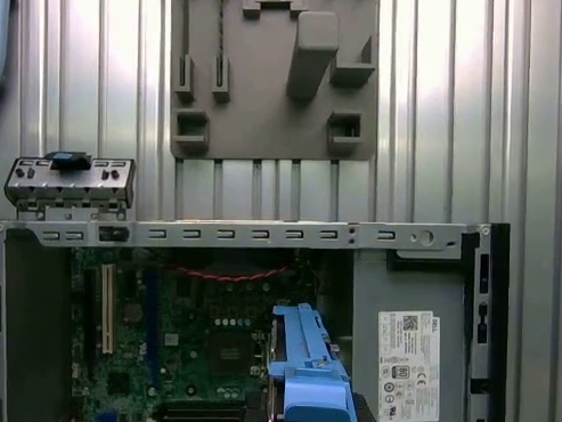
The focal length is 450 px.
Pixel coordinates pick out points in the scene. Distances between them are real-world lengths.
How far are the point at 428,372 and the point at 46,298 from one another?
0.31 meters

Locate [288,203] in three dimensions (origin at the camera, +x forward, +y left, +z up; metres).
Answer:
(0.465, -0.008, 0.007)

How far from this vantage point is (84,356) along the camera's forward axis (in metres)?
0.43

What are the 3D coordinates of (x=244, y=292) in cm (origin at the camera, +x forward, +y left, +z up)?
(43.9, 3.6, -8.0)

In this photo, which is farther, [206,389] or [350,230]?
[206,389]

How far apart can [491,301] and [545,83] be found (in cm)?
30.1

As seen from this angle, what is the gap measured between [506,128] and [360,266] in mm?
281

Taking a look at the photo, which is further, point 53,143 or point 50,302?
point 53,143

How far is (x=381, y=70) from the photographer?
1.561 ft

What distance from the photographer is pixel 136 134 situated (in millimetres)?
463

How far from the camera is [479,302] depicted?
0.30 metres

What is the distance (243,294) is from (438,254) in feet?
0.68

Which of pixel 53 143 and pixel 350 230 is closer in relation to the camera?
pixel 350 230

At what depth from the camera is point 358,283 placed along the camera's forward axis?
30.6cm

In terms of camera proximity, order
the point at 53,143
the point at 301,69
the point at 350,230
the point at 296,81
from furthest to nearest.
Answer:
the point at 53,143
the point at 296,81
the point at 301,69
the point at 350,230

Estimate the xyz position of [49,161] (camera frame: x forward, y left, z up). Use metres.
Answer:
(0.336, 0.173, 0.037)

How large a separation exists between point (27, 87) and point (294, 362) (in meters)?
0.44

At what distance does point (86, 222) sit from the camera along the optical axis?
286 millimetres

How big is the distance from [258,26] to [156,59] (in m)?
0.11

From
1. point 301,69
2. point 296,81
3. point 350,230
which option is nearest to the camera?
point 350,230

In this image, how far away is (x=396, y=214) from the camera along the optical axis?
46.9 cm

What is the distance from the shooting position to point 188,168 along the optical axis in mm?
463

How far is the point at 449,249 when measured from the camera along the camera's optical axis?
29.5 centimetres
